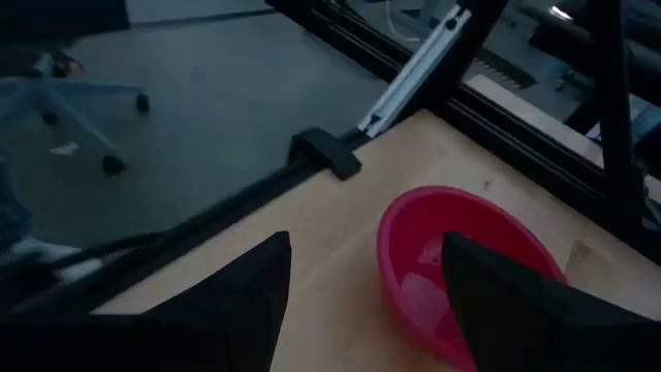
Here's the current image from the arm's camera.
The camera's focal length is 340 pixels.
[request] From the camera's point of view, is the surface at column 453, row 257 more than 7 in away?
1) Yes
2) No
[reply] 2)
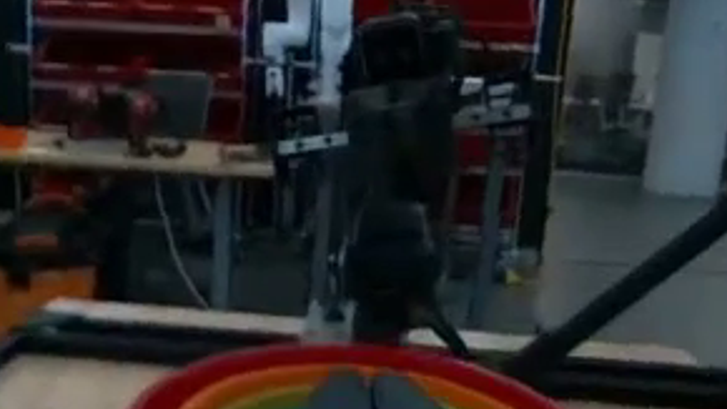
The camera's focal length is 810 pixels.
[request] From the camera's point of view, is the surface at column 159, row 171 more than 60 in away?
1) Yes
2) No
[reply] 1)
